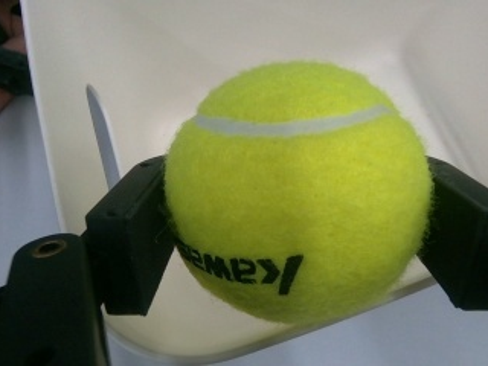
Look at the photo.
**Let's figure out how wide the yellow-green tennis ball at <301, 189> is. (Unit: mm) A rough figure will do.**
60 millimeters

**Between the white plastic bin at <475, 84> and the yellow-green tennis ball at <301, 189>, what's the distance? (Unit: mm) A rough figure will do.**
237 millimeters

